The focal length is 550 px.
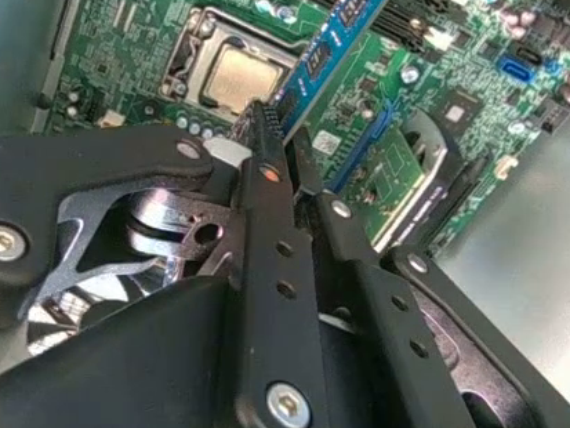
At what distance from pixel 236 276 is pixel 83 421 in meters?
0.035

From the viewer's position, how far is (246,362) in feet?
0.232

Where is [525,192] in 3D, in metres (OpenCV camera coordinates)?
(0.128, -0.012, 0.305)

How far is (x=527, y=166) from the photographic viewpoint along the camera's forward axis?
1.012ft

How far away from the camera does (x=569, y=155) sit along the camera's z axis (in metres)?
0.284

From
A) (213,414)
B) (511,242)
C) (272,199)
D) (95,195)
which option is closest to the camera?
(213,414)

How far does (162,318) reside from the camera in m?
0.080

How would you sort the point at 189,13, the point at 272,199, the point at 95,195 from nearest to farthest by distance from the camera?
1. the point at 95,195
2. the point at 272,199
3. the point at 189,13

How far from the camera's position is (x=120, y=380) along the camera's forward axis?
0.068 metres

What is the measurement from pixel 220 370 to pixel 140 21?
0.228 metres

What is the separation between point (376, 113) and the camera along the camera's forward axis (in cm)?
29.1

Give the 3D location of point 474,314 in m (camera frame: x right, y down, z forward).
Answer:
(0.038, 0.020, 0.117)

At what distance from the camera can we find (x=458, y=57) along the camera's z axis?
0.278m

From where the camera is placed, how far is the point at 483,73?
28.4cm

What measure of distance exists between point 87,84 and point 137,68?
0.029 m

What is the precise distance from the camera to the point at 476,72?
28.3 centimetres

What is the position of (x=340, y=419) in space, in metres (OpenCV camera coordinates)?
(0.008, 0.029, 0.080)

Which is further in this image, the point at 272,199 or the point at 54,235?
the point at 272,199

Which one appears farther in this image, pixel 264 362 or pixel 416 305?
pixel 416 305

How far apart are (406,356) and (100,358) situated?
0.046 m

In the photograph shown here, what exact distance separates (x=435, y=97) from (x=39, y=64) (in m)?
0.204

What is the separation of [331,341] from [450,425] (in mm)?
22

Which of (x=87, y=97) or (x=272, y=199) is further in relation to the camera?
(x=87, y=97)
